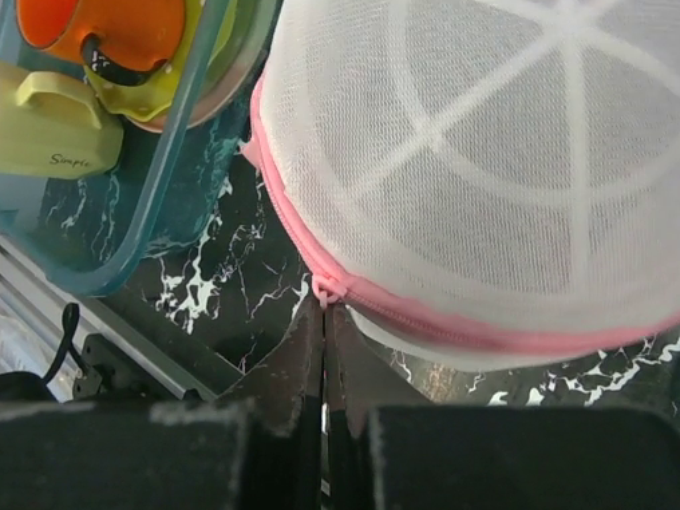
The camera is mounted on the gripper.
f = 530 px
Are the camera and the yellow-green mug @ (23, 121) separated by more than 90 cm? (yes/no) no
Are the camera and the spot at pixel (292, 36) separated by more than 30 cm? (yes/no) no
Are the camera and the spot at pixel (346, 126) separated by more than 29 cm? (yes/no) no
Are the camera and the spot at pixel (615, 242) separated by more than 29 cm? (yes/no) no
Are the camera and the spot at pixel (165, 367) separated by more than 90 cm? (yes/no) no
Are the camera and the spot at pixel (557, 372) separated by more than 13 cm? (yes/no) yes
